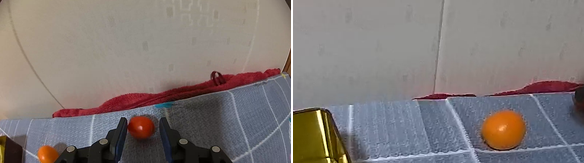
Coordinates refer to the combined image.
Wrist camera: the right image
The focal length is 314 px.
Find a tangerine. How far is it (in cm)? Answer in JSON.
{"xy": [503, 129], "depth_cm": 27.4}
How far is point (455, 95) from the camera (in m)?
0.39
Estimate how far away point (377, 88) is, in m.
0.36
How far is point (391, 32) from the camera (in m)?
0.32
